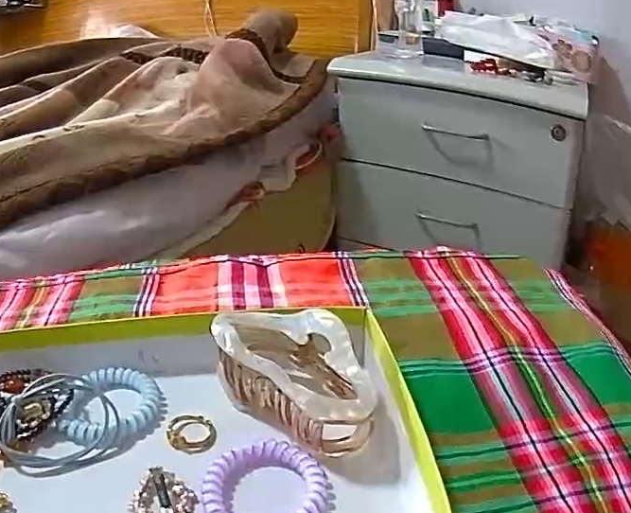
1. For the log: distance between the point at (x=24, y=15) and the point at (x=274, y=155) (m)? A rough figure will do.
1.39
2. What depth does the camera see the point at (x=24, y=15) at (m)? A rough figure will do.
1.72
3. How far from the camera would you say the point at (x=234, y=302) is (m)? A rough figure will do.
0.35
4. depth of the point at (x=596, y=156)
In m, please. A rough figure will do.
1.02
